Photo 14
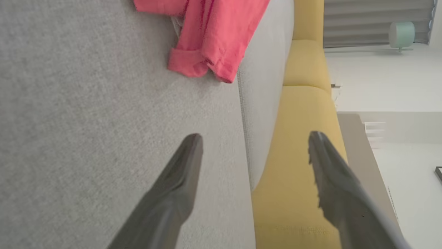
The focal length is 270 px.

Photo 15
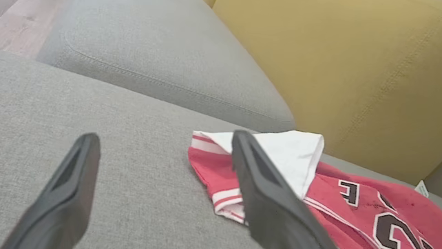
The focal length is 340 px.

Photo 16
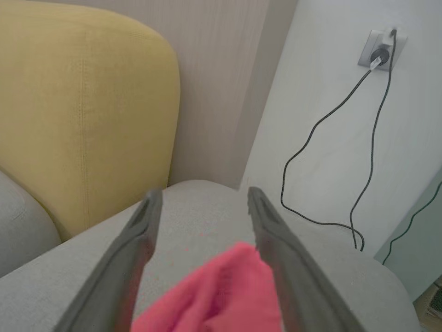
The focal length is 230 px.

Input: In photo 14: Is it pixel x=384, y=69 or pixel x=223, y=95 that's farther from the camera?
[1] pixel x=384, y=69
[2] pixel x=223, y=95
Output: 1
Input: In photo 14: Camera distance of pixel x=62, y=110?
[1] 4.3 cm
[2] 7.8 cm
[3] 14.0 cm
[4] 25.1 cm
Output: 3
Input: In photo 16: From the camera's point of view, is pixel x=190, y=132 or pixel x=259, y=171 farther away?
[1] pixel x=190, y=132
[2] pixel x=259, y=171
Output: 2
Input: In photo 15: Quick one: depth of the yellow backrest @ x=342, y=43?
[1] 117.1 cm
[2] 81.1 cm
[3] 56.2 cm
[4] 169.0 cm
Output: 2
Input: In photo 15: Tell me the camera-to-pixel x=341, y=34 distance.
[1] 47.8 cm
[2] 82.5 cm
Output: 2
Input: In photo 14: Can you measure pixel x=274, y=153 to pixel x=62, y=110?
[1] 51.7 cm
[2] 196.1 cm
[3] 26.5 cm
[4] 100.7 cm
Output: 4
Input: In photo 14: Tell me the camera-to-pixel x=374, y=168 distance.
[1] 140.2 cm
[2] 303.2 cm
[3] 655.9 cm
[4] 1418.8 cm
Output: 1
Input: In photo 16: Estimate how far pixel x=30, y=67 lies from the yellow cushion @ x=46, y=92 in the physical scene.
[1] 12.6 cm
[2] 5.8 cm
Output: 2
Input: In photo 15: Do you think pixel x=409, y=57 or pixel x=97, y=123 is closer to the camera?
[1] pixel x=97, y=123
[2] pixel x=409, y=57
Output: 1
